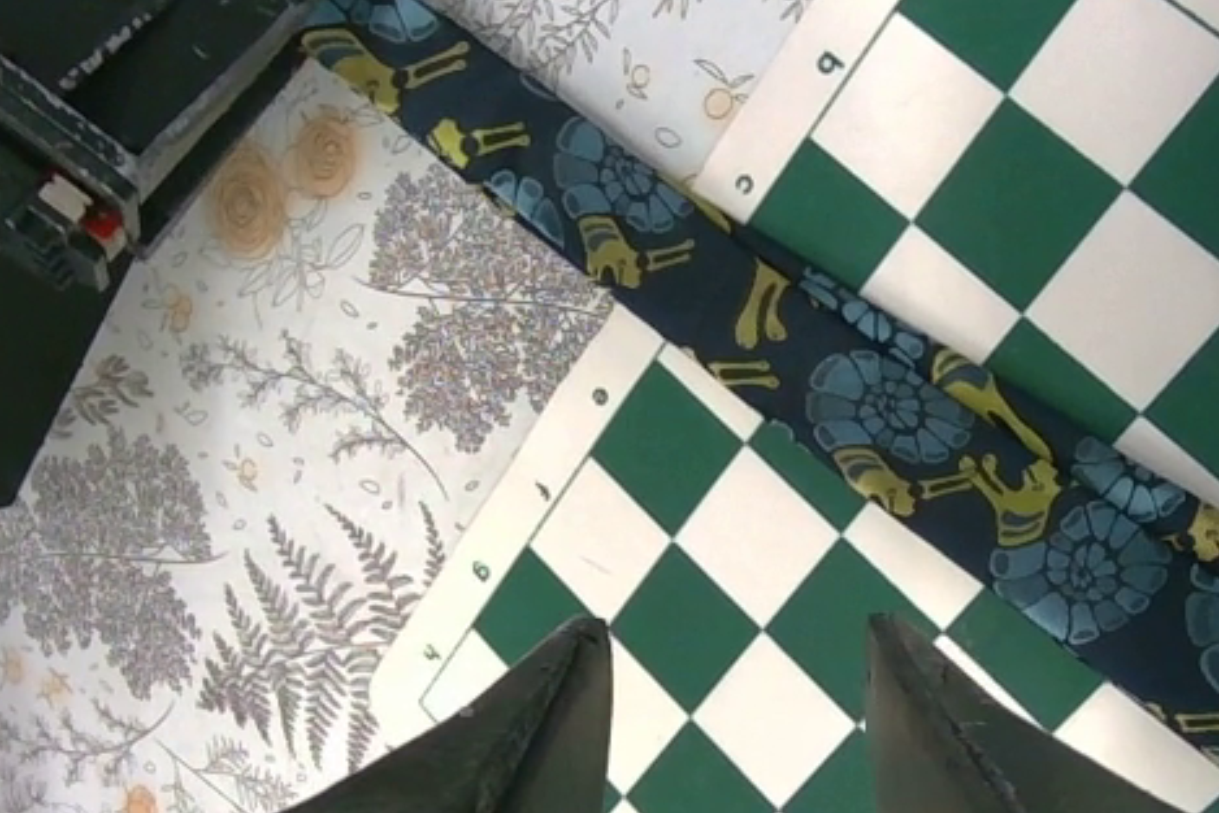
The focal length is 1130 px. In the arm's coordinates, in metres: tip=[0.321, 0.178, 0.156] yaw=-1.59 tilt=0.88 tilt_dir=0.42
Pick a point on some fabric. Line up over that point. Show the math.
Fabric: at (1108, 554)
Spot straight below the gripper: (998, 526)
Offset right in the picture ≈ 0.025 m
Offset up in the picture ≈ -0.006 m
Picture right, in the arm's axes = (cos(yaw), sin(yaw)) = (cos(-1.59), sin(-1.59)) = (-0.019, -1.000)
Picture up, in the arm's axes = (-sin(yaw), cos(yaw)) = (1.000, -0.019)
Move = offset right · picture right + offset up · picture up = 0.025 · (-0.019, -1.000) + (-0.006) · (1.000, -0.019) = (-0.006, -0.025) m
New position = tip + move = (0.321, 0.178) + (-0.006, -0.025) = (0.315, 0.153) m
Length of the move = √((-0.006)² + (-0.025)²) = 0.026 m
Already lined up (within 0.02 m)? 0.026 ≥ 0.02, so no
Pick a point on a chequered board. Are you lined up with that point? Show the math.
Chequered board: at (1085, 138)
Spot straight below the gripper: (998, 526)
Offset right in the picture ≈ 0.016 m
Offset up in the picture ≈ 0.091 m
Picture right, in the arm's axes = (cos(yaw), sin(yaw)) = (cos(-1.59), sin(-1.59)) = (-0.019, -1.000)
Picture up, in the arm's axes = (-sin(yaw), cos(yaw)) = (1.000, -0.019)
Move = offset right · picture right + offset up · picture up = 0.016 · (-0.019, -1.000) + 0.091 · (1.000, -0.019) = (0.091, -0.018) m
New position = tip + move = (0.321, 0.178) + (0.091, -0.018) = (0.412, 0.160) m
Length of the move = √(0.091² + (-0.018)²) = 0.093 m
Lined up (within 0.02 m)? 0.093 ≥ 0.02, so no
